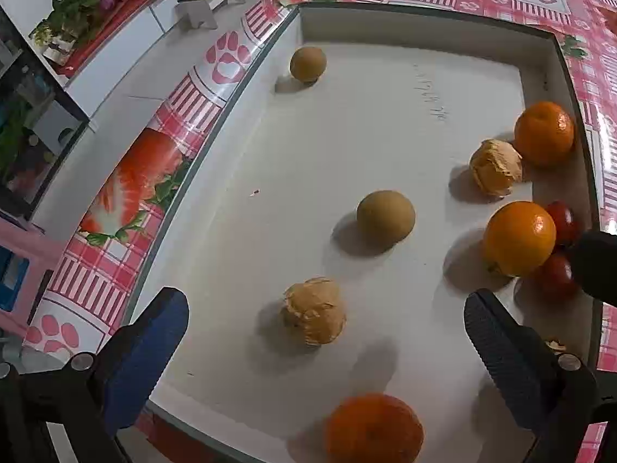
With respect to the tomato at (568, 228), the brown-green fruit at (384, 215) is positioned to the left in the frame.
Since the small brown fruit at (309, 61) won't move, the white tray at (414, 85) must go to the left in the image to meet it.
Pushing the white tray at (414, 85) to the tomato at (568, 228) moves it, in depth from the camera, closer
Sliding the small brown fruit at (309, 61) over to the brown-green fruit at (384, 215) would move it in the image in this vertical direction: down.
